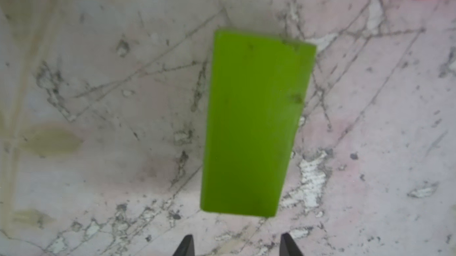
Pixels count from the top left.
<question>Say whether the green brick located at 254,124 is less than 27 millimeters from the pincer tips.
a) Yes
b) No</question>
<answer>b) No</answer>
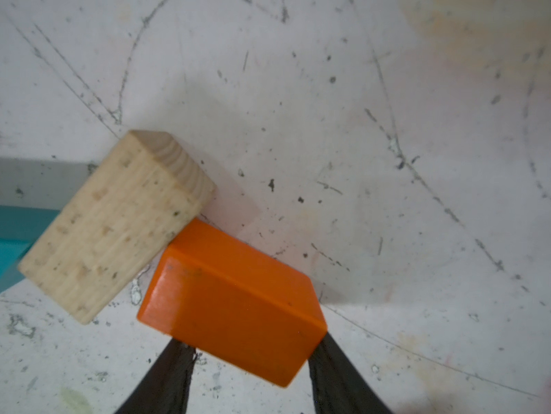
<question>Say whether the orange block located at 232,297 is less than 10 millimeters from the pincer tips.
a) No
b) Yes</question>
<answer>a) No</answer>
